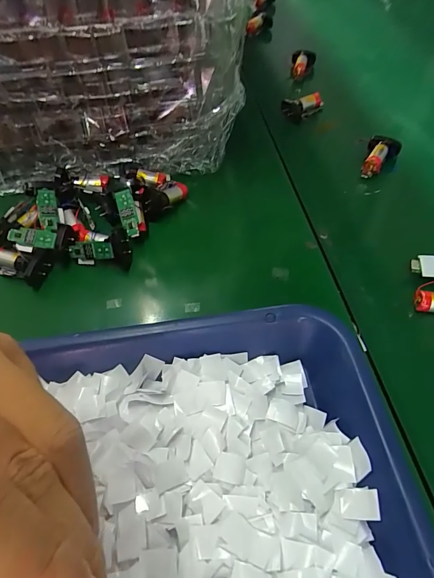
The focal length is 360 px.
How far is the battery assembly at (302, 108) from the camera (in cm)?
45.5
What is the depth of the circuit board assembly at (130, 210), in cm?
32.9
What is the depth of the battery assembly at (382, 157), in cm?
38.9
